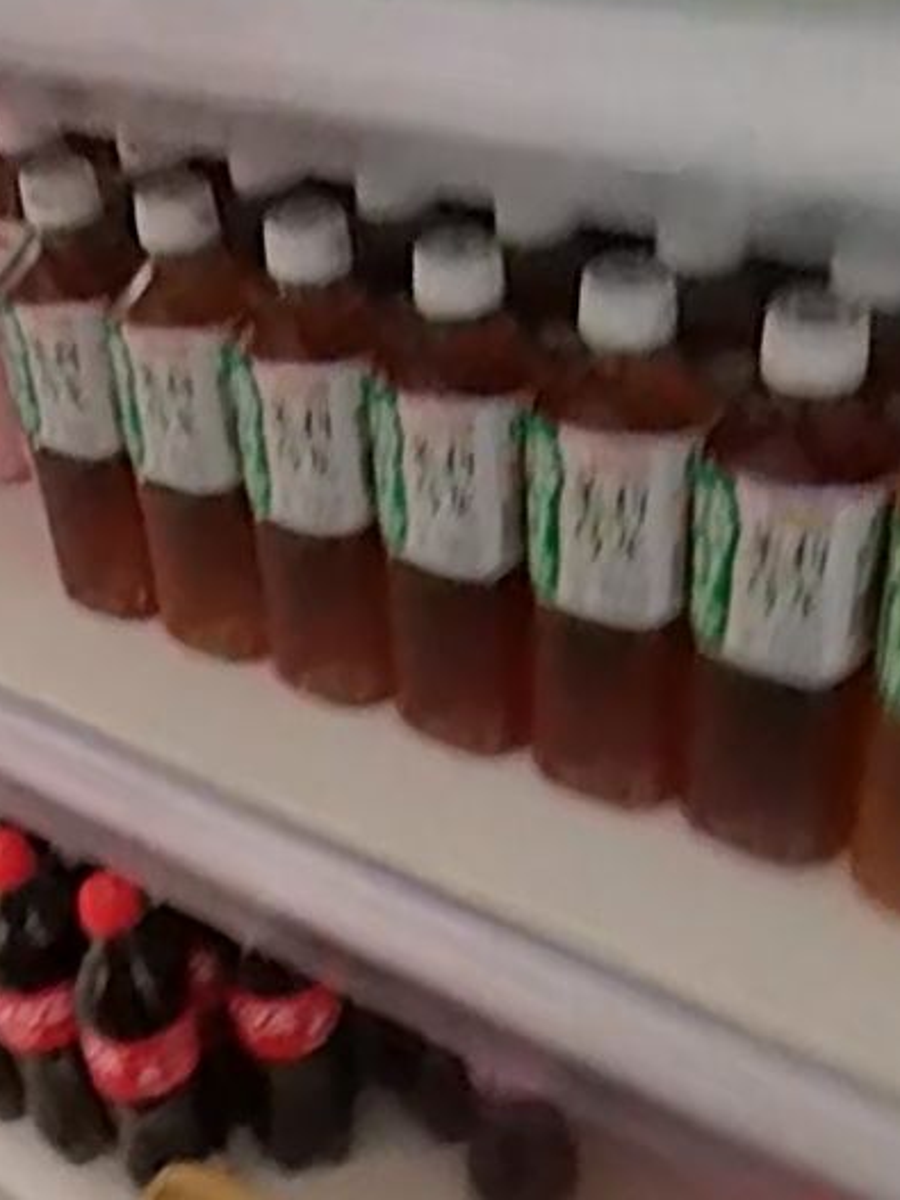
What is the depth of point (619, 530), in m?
0.518
